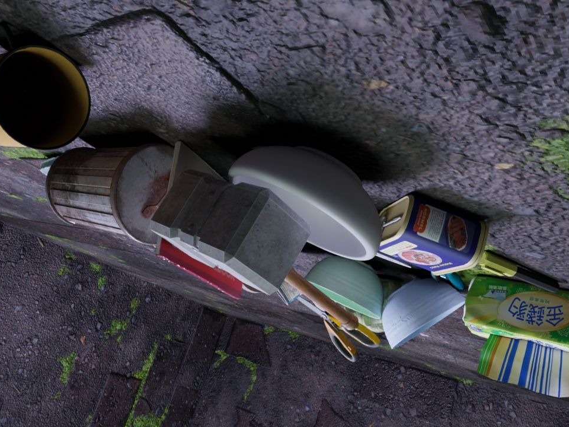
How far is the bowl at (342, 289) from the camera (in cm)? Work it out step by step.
Opposite edges: (305, 276), (382, 307)
Actual span across the view ≈ 14.9 cm
Apparent span = √((382 - 305)² + (307 - 276)²) = 83 px
Focal length ≈ 540 px
Depth = focal length × actual span / apparent span = 540 × 14.9 / 83 = 96.9 cm
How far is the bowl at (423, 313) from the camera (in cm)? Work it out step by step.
Opposite edges: (385, 336), (457, 290)
Actual span across the view ≈ 14.5 cm
Apparent span = √((457 - 385)² + (336 - 290)²) = 85 px
Depth = focal length × actual span / apparent span = 540 × 14.5 / 85 = 92.1 cm
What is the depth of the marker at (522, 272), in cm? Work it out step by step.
Opposite edges: (480, 258), (558, 289)
Actual span across the view ≈ 11.1 cm
Apparent span = √((558 - 480)² + (289 - 258)²) = 84 px
Depth = focal length × actual span / apparent span = 540 × 11.1 / 84 = 71.4 cm
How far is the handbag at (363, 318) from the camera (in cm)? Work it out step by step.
Opposite edges: (391, 279), (371, 331)
Actual span across the view ≈ 11.1 cm
Apparent span = √((391 - 371)² + (331 - 279)²) = 56 px
Depth = focal length × actual span / apparent span = 540 × 11.1 / 56 = 107.0 cm
